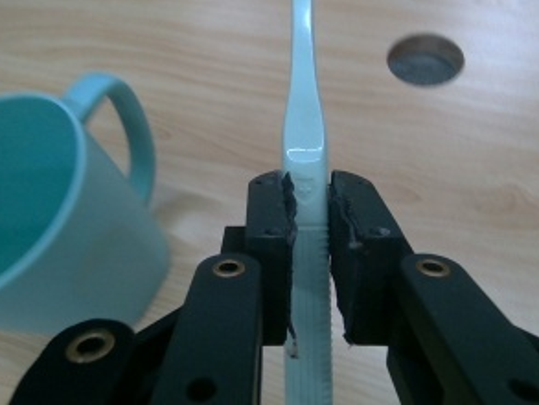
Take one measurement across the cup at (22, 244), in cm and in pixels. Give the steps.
Real size ≈ 9.4 cm
Endpoints: (4, 96), (33, 329)
Apparent size = √((33 - 4)² + (329 - 96)²) = 235 px
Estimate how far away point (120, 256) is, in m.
0.167
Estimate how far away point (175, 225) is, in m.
0.235
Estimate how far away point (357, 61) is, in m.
0.279
